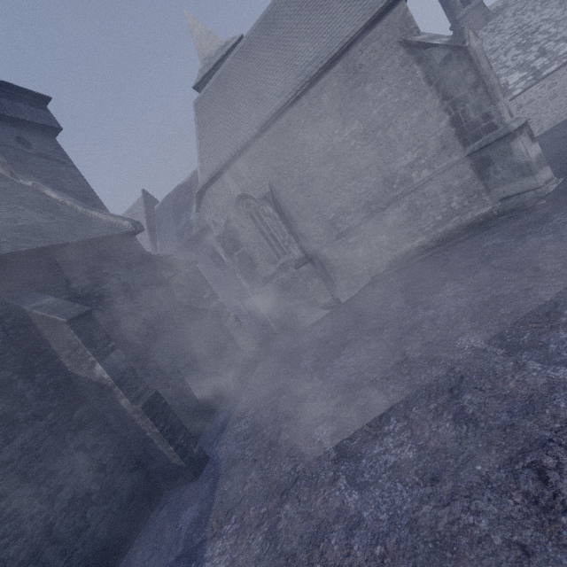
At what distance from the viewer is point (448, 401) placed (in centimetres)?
448

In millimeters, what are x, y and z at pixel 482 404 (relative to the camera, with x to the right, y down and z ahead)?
(2875, 1748, 4098)

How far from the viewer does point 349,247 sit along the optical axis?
38.9 ft

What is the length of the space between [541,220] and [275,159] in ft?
29.9

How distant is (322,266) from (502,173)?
22.3 feet

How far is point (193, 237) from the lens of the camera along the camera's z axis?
780 inches

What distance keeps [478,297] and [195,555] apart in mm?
7530

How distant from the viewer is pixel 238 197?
1309cm

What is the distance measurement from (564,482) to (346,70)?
38.0 feet

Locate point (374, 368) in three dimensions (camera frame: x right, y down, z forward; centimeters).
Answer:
(207, 194, 645)

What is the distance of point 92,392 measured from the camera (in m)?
6.73

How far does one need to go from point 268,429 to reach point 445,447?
4161mm

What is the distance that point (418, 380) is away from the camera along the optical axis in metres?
5.29

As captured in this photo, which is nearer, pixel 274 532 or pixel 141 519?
pixel 274 532

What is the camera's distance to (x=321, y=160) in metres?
11.1

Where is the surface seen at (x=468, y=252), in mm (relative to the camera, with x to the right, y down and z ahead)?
(5793, -986, 8891)

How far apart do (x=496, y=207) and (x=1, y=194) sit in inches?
646

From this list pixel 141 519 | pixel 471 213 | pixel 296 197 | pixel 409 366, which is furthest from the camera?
pixel 296 197

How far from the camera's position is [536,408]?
11.8 ft

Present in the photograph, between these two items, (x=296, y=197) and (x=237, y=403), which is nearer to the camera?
(x=237, y=403)

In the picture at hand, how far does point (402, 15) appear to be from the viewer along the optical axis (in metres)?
8.69

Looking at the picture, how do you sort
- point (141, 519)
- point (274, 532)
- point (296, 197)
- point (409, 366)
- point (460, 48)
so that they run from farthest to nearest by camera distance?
point (296, 197) → point (460, 48) → point (141, 519) → point (409, 366) → point (274, 532)

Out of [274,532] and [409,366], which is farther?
[409,366]
